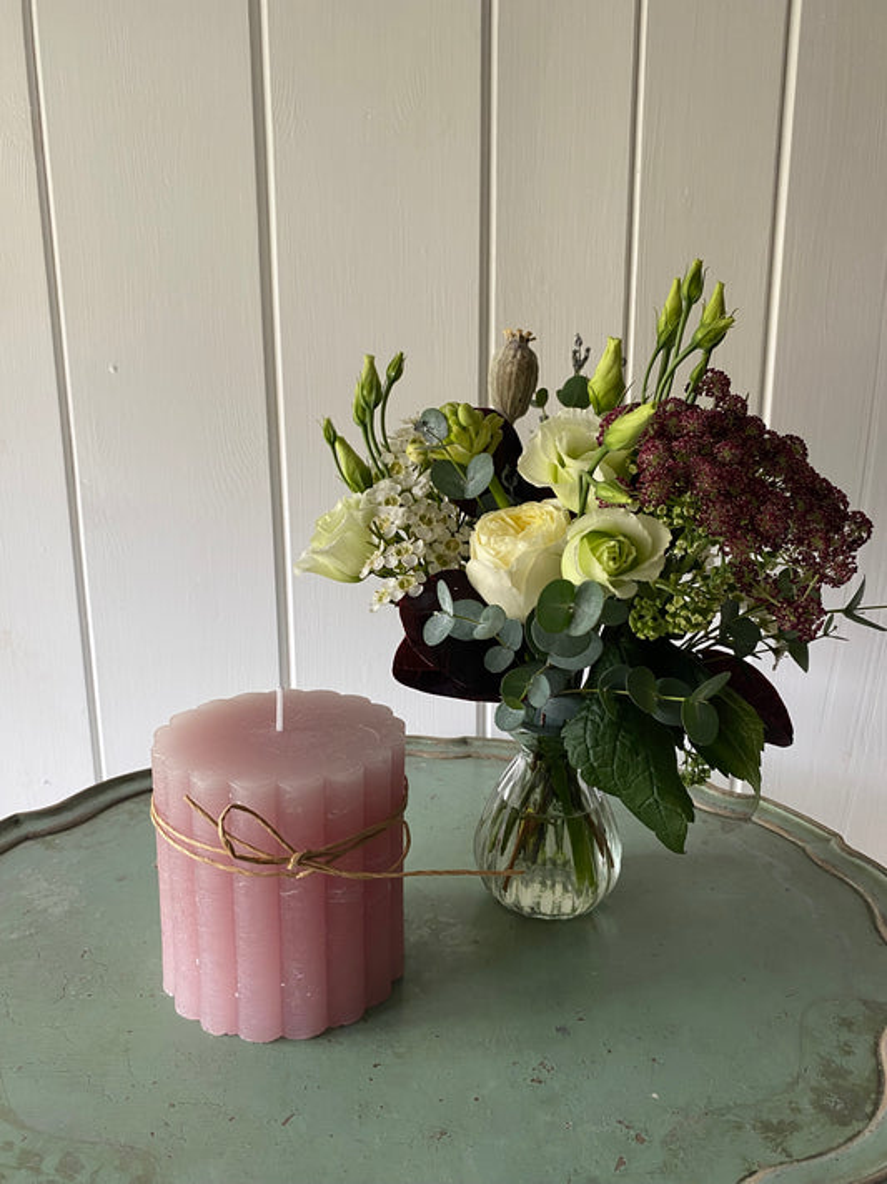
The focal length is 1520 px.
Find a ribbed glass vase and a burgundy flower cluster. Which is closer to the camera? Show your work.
Ribbed glass vase: pixel (546, 836), depth ≈ 71.5 cm
Burgundy flower cluster: pixel (751, 503), depth ≈ 58.9 cm
Comparison: 58.9 < 71.5
Answer: burgundy flower cluster
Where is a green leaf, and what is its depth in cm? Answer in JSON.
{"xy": [633, 766], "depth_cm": 62.5}
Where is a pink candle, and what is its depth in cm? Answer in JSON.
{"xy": [262, 895], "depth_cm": 63.4}
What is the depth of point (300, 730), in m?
0.66
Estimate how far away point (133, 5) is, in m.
0.91
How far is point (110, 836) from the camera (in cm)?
80.8
